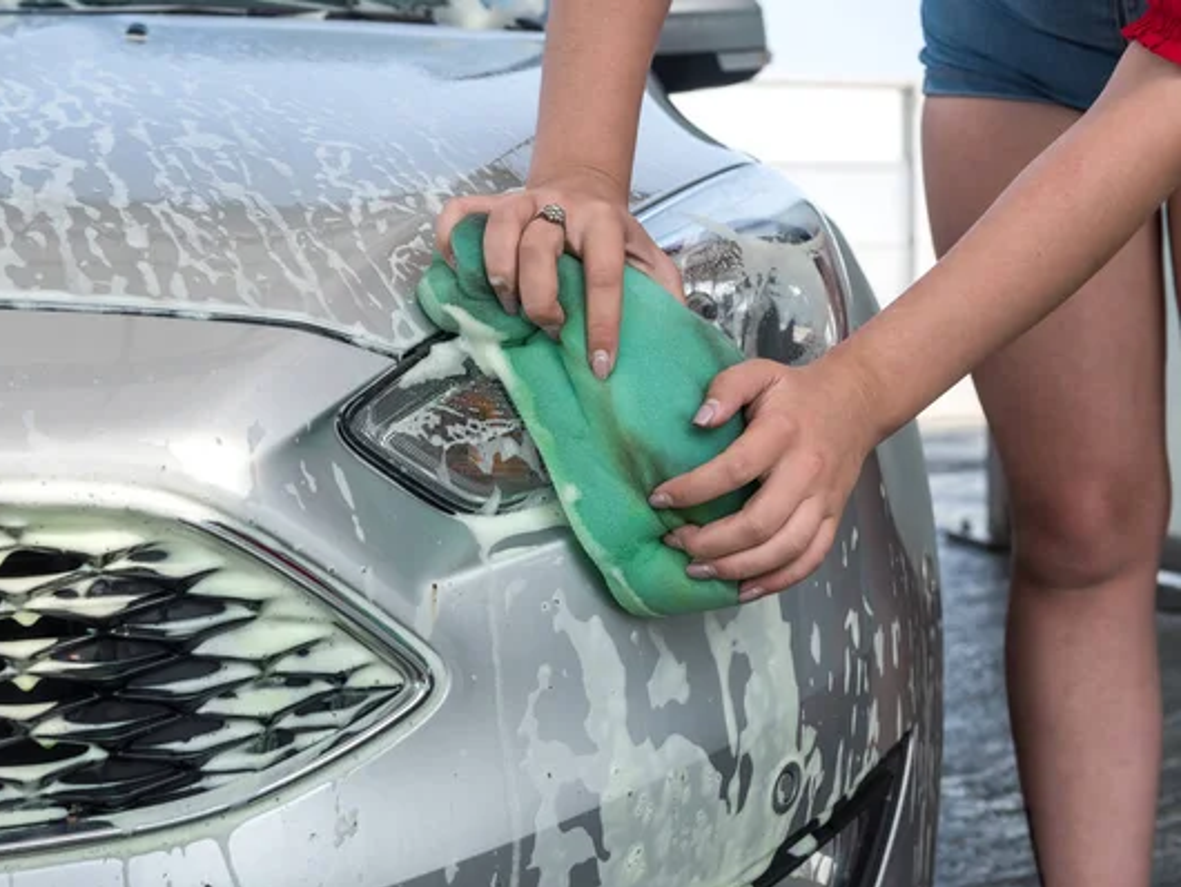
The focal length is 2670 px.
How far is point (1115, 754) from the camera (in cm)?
167.3
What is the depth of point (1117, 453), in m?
1.641
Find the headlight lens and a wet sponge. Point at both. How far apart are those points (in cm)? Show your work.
Headlight lens: at (723, 281), depth ~ 141.7 cm
Wet sponge: at (607, 417), depth ~ 127.4 cm
Offset across the image ~ 9.9 cm
Depth offset = 141.7 - 127.4 = 14.3 cm
Total distance = sqrt(offset across the image**2 + depth offset**2) = sqrt(9.9**2 + 14.3**2) = 17.4 cm
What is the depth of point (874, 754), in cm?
144.9
